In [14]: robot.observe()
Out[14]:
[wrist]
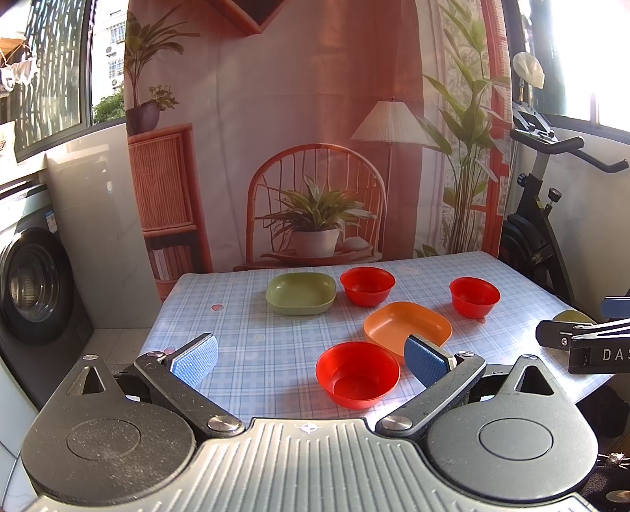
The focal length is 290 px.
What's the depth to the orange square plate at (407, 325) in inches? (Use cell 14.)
20.9 inches
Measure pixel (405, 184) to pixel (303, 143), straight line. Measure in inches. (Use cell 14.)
13.0 inches
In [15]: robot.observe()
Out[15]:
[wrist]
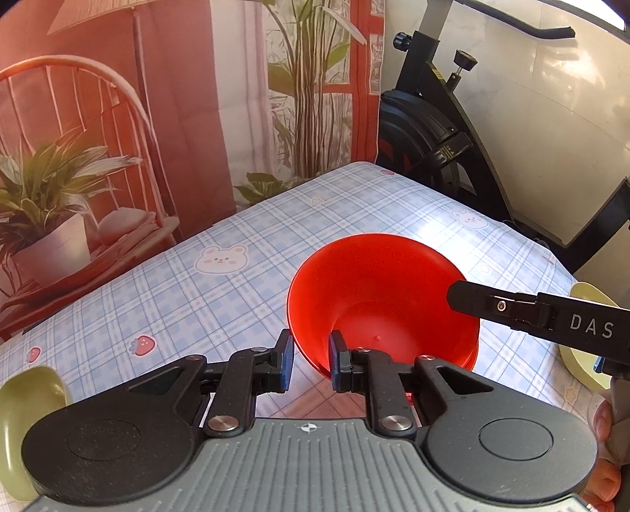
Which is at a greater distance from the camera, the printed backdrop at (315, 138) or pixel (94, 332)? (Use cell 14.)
pixel (94, 332)
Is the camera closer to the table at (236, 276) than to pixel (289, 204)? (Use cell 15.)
yes
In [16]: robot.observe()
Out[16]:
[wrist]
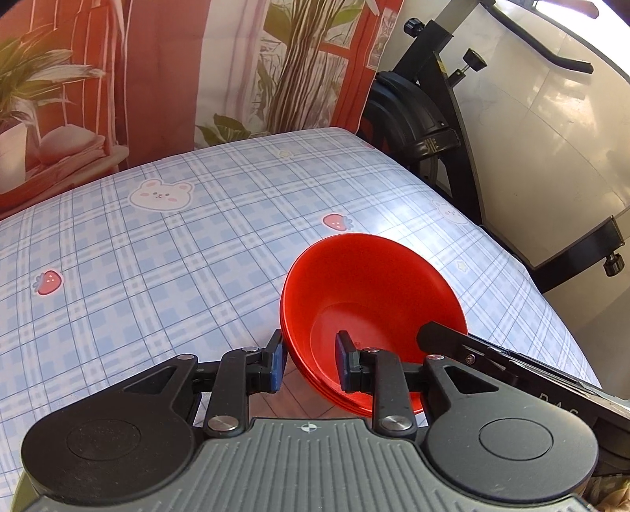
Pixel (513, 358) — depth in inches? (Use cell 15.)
9.2 inches
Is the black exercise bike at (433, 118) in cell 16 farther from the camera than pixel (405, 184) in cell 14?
no
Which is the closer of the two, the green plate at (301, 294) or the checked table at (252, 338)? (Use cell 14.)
the checked table
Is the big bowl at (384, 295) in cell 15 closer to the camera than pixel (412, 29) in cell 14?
yes
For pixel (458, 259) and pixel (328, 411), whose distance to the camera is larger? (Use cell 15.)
pixel (458, 259)
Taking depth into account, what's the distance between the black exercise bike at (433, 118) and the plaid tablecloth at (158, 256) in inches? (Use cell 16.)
24.9 inches
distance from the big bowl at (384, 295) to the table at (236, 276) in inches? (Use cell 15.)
7.1 inches
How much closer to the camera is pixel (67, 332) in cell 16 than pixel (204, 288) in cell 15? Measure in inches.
6.2 inches
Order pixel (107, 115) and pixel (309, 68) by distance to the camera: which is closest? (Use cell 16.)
pixel (107, 115)
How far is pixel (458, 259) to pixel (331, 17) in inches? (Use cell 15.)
18.2 inches
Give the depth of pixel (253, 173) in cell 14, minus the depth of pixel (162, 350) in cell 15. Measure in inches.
19.9 inches
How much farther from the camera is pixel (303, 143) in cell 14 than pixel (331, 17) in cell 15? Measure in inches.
14.0 inches
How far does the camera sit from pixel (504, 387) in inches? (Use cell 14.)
2.6 inches
